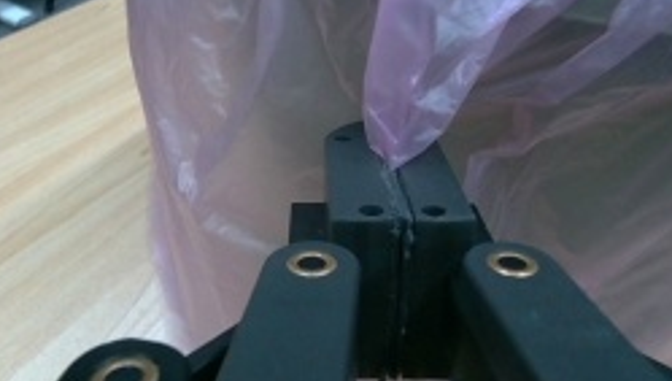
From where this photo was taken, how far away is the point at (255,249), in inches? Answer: 7.0 inches
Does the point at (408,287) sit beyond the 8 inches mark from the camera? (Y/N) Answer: N
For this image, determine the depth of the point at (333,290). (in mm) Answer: 72 millimeters
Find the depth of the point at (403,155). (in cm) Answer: 10.9 centimeters
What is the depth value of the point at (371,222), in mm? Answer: 85 millimeters
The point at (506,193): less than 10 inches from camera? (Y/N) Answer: Y
